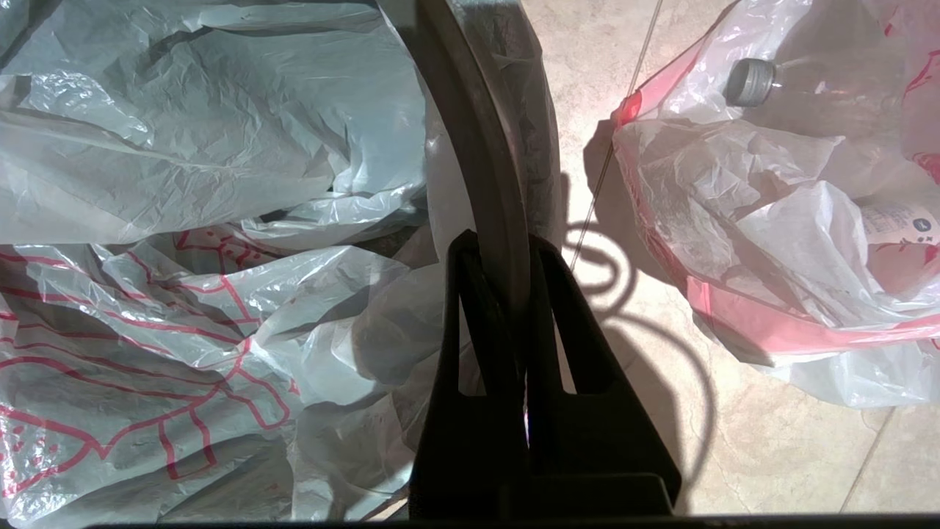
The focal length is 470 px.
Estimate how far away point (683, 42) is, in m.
0.324
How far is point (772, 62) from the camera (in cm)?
28.9
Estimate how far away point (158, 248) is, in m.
0.253
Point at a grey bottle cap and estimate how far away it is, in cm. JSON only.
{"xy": [749, 81], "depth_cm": 28.8}
